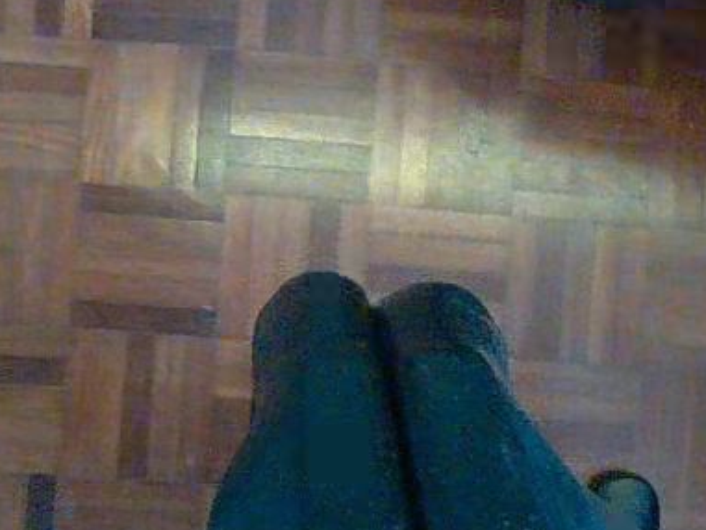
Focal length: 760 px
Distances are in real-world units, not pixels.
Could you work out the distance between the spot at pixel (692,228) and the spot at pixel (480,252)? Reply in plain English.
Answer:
Somewhere around 0.192 m.
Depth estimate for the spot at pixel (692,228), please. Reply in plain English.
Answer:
It's roughly 0.676 m from the lens.
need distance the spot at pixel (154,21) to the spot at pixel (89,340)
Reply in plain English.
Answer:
About 0.278 m, straight-line.
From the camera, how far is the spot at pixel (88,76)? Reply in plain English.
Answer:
Approximately 0.628 m.
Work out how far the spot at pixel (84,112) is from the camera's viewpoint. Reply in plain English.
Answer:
Looks like 0.626 m.
